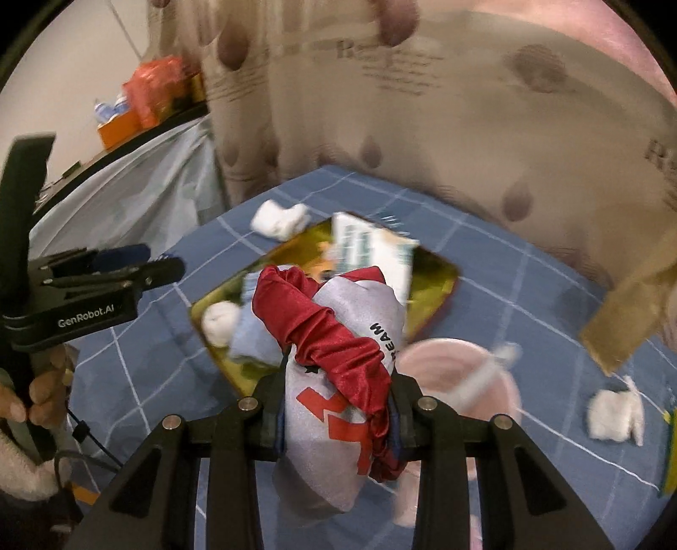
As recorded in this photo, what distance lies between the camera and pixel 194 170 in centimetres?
63.6

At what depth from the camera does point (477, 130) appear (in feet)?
0.99

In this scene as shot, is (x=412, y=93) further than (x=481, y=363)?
Yes

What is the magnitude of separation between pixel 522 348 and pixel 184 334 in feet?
1.26

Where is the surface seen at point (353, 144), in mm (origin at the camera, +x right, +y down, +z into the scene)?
(35, -292, 477)

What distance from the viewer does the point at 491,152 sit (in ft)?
1.03

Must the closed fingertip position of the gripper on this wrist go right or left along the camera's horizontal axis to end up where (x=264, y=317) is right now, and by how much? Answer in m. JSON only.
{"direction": "left", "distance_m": 0.032}

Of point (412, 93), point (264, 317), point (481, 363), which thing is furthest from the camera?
point (412, 93)

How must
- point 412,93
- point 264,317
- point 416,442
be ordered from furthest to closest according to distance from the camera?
point 412,93 → point 264,317 → point 416,442

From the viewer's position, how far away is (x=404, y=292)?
234mm

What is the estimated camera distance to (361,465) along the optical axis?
0.07 meters

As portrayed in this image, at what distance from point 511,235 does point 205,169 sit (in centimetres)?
78.8

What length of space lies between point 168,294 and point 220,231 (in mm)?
137

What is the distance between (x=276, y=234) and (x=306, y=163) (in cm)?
32.2

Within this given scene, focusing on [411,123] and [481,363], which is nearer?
[481,363]

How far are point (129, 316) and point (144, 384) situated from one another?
183 millimetres

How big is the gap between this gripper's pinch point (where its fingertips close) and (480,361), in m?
0.10

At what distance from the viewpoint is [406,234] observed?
1.206ft

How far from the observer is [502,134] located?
0.28 meters

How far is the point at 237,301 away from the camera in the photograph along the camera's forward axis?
26.9 cm

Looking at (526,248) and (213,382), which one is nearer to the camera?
(213,382)

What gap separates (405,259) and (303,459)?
0.21 meters

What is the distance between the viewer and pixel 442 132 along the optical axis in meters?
0.34

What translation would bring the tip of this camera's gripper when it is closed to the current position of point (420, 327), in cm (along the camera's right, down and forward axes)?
(7.0, -0.2, 8.2)

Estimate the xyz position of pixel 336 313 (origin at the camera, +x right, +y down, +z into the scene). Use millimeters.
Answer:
(0, 10, 102)

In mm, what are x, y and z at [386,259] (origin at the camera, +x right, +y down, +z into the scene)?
(47, -25, 240)

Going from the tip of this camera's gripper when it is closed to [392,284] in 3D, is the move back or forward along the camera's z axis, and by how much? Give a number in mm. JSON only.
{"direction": "forward", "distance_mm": 104}
